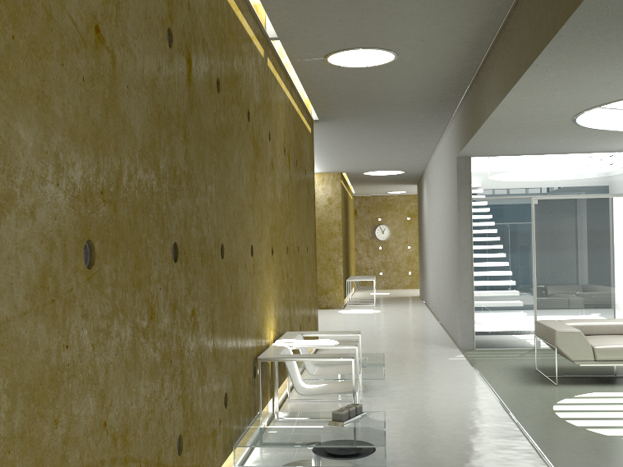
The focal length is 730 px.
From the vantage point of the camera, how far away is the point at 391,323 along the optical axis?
13.8 m

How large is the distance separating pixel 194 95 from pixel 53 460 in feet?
7.32

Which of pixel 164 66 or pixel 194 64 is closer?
pixel 164 66

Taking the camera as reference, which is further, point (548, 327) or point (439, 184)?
point (439, 184)

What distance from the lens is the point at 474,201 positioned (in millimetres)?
10182

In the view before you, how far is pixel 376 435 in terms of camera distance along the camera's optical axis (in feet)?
14.5

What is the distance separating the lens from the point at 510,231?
33.2 ft

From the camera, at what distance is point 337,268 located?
57.4 feet

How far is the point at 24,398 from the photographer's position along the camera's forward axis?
1940 mm

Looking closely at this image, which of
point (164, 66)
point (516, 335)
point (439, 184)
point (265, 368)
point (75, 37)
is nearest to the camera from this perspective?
point (75, 37)

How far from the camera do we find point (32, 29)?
2061mm

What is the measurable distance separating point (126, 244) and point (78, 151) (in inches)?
20.3

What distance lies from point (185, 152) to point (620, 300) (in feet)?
26.5

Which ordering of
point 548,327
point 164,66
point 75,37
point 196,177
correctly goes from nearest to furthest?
point 75,37
point 164,66
point 196,177
point 548,327

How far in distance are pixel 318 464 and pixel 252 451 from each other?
51cm

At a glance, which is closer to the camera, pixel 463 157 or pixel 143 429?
pixel 143 429

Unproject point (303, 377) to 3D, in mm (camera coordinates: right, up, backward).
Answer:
(-82, -1432, -7222)

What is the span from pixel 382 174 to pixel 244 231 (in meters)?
13.6

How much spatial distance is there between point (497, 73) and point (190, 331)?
4163 millimetres

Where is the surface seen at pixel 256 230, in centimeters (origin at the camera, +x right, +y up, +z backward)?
(-42, 2, -561)

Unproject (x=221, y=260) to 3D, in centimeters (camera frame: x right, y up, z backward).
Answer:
(-54, -16, -435)

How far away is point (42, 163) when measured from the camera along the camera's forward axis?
2092mm

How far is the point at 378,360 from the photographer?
7390 millimetres
